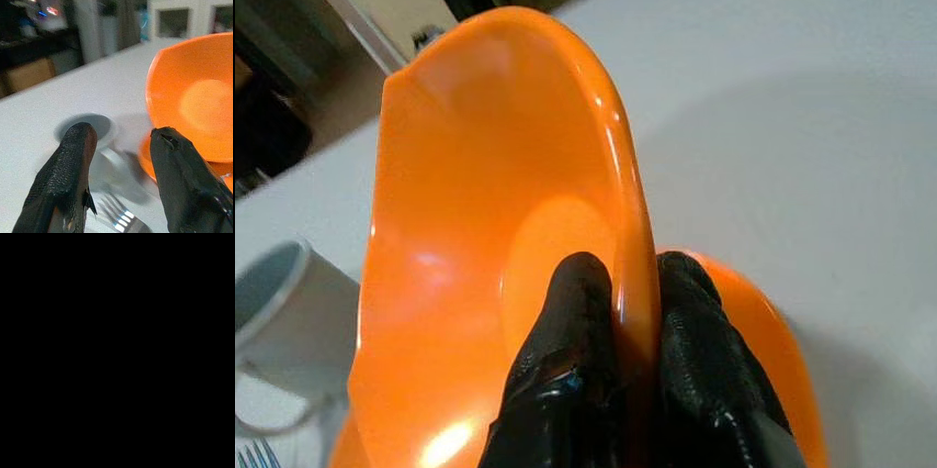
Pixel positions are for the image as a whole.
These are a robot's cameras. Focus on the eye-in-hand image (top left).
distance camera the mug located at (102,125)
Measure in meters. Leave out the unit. 0.277
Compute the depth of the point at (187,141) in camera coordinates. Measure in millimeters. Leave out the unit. 78
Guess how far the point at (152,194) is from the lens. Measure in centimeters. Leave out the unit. 26.2
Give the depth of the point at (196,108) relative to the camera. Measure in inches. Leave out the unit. 12.3
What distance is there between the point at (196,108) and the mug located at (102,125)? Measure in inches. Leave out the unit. 5.9
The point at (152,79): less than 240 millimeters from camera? no
